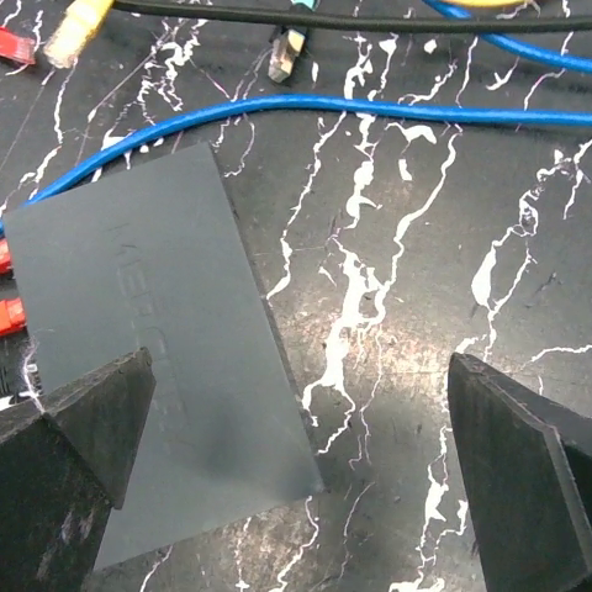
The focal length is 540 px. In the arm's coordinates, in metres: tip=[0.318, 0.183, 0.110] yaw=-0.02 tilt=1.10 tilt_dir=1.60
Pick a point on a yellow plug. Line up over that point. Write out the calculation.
Yellow plug: at (74, 30)
Where the gripper would land: (321, 386)
Offset right in the picture ~ -0.109 m
Offset up in the picture ~ 0.160 m
Picture right, in the arm's axes = (cos(yaw), sin(yaw)) = (cos(-0.02), sin(-0.02)) = (1.000, -0.020)
Picture up, in the arm's axes = (-sin(yaw), cos(yaw)) = (0.020, 1.000)
Move = offset right * picture right + offset up * picture up = -0.109 * (1.000, -0.020) + 0.160 * (0.020, 1.000) = (-0.106, 0.162) m
New position = tip + move = (0.318, 0.183) + (-0.106, 0.162) = (0.212, 0.345) m
Length of the move = sqrt((-0.106)**2 + 0.162**2) = 0.194 m
Lined up before moving (within 0.02 m)? 0.194 >= 0.02, so no
